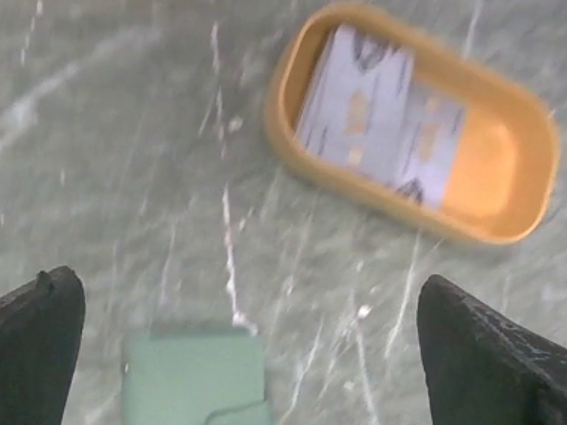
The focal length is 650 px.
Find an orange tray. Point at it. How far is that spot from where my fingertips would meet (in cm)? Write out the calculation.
Where the fingertips would meet: pixel (250, 284), depth ≈ 14.9 cm
Orange tray: pixel (491, 211), depth ≈ 44.1 cm
Forward = object depth − fingertip depth = 44.1 − 14.9 = 29.2 cm
Right of the fingertips ≈ 15.3 cm
Down from the fingertips ≈ -1.6 cm
Total distance = √(forward² + right² + down²) = √(29.2² + 15.3² + (-1.6)²) = 33.0 cm
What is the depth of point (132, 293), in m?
0.364
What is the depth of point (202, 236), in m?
0.380
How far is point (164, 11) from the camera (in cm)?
38.5
